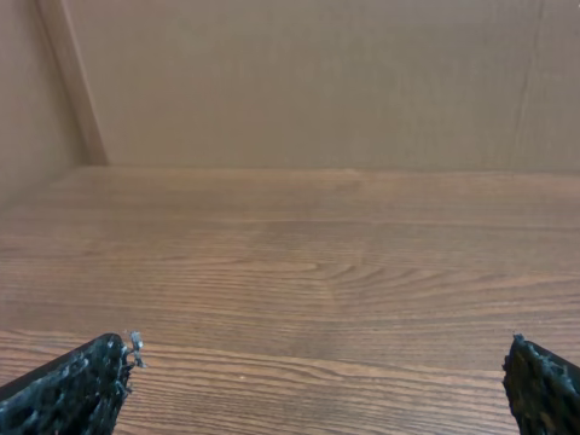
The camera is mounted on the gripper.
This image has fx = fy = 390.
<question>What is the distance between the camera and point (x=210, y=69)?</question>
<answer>Somewhere near 0.599 metres.</answer>
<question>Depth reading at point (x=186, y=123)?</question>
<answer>Roughly 0.652 metres from the viewpoint.</answer>
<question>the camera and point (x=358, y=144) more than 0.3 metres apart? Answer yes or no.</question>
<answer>yes</answer>
